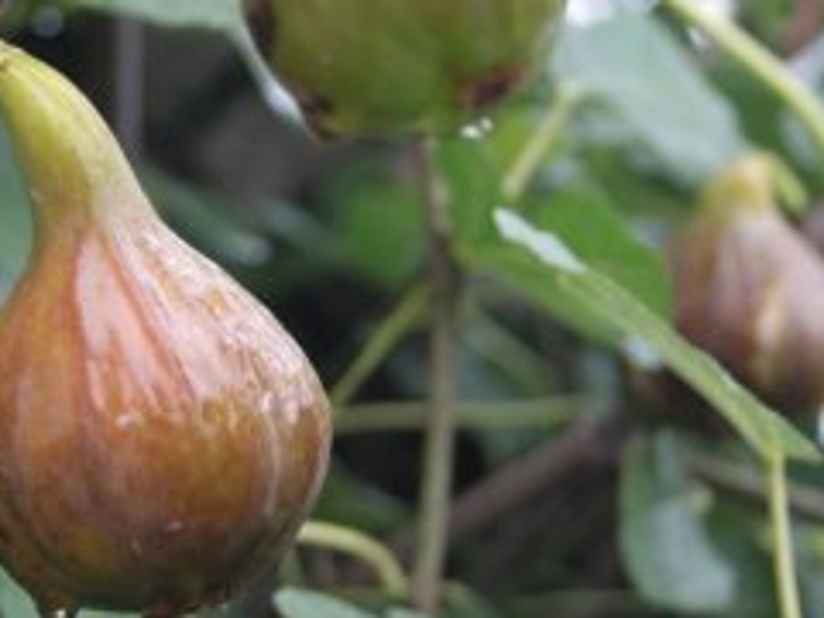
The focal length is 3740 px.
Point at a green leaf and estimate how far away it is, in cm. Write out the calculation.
Position in the image: (623, 324)
Edge pixels: (475, 238), (818, 458)
Apparent span = sqrt((818 - 475)^2 + (458 - 238)^2) = 407 px
True span ≈ 6.2 cm
Depth = focal length * true span / apparent span = 3740 * 6.2 / 407 = 57.0 cm
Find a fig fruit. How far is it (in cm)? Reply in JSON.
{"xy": [128, 389], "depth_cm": 44.8}
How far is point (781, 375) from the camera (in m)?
0.69
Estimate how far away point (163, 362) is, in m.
0.45
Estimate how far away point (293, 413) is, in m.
0.45
